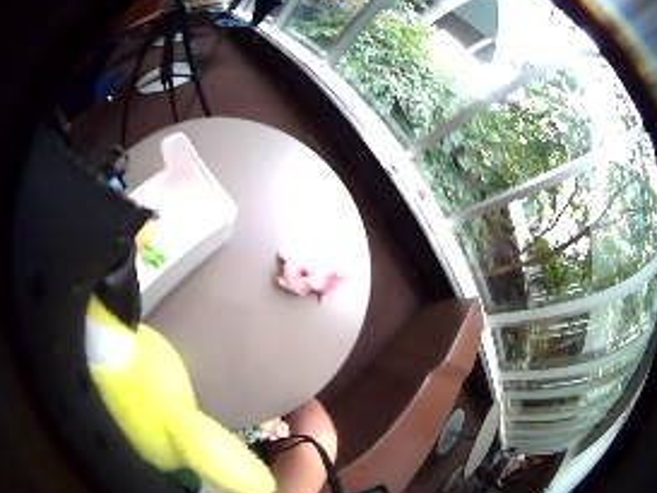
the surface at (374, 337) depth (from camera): 1.09 m
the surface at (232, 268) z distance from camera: 0.42 m
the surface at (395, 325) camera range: 1.19 m
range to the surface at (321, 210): 0.57 m
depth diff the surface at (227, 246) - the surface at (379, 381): -0.38 m
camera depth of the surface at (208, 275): 0.39 m
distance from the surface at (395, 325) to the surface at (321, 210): 1.05 m
